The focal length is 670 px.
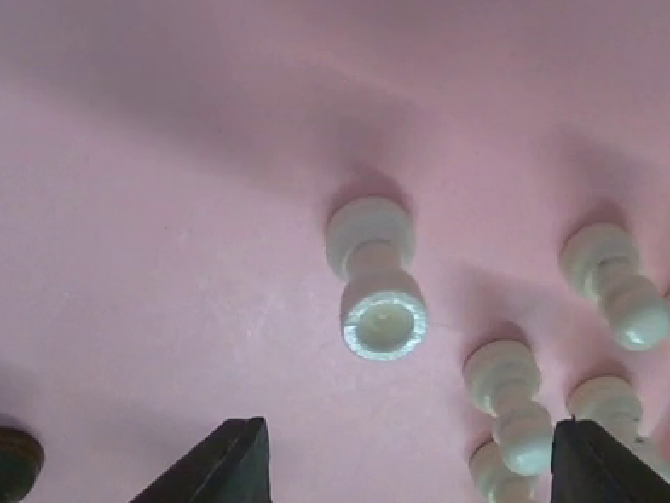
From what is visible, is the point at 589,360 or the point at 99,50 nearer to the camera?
the point at 99,50

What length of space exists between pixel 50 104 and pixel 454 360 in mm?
92

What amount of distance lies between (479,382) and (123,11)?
0.10 m

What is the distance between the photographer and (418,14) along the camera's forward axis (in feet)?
0.36

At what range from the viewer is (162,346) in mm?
139

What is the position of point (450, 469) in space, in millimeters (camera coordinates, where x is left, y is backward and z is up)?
(-28, -159, -52)

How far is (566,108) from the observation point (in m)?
0.12

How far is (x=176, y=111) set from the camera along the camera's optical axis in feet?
0.38

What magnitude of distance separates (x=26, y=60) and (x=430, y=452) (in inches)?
4.54

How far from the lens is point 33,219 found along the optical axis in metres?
0.12

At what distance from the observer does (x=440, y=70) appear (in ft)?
0.38

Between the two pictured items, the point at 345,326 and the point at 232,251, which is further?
the point at 232,251

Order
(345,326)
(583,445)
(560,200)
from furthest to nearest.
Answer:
(560,200) > (345,326) > (583,445)

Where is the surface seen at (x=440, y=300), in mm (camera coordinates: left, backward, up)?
(-22, -137, -10)

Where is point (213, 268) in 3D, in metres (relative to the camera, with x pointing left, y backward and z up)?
(0.023, -0.131, -0.003)

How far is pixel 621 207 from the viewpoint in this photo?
0.420ft

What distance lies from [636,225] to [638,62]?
34 millimetres

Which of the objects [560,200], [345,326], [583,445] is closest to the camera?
[583,445]

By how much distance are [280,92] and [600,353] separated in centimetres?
9.0

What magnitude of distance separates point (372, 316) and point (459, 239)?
0.03m

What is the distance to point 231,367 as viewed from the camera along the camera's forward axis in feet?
0.47

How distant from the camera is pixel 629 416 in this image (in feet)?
0.47
